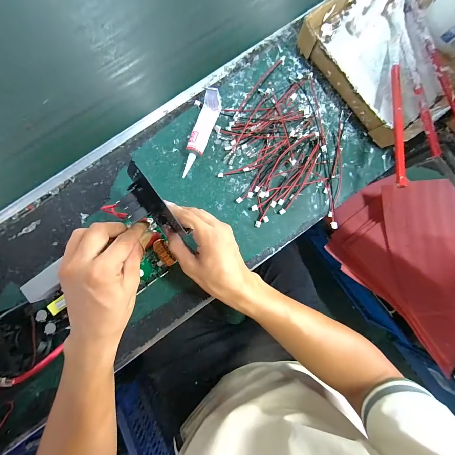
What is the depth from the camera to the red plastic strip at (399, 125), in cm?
32.5
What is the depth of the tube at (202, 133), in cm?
33.4
